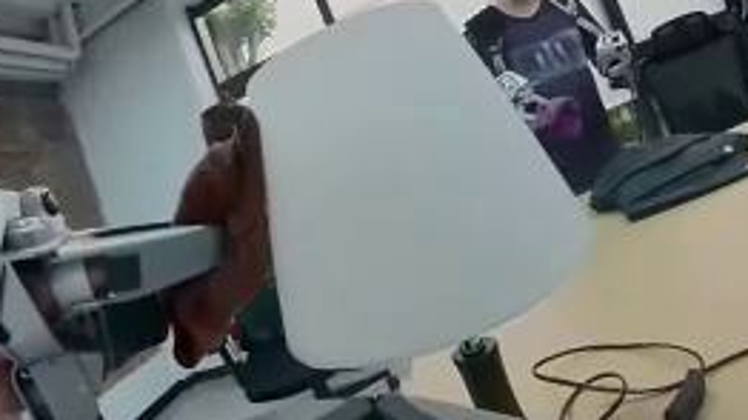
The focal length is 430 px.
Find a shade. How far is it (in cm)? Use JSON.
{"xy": [421, 215], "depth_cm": 20.0}
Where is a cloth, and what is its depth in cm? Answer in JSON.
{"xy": [226, 195], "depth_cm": 25.1}
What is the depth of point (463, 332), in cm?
18.7
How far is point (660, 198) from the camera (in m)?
0.737
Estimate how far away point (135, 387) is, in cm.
258.9
